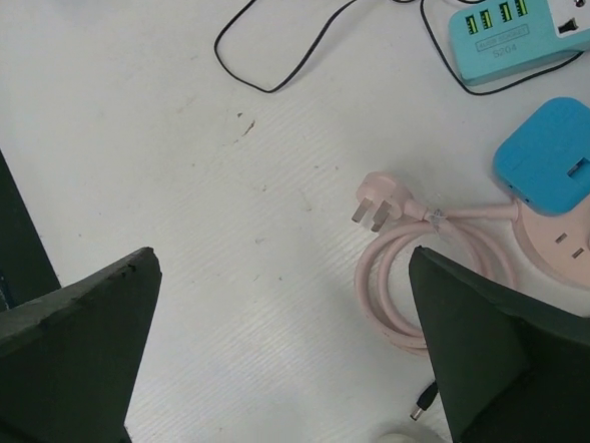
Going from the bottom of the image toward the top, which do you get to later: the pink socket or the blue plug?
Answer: the blue plug
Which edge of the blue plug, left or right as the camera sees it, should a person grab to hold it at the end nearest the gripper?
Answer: left
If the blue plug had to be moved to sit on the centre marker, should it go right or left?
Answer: left
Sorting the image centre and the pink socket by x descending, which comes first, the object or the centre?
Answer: the object
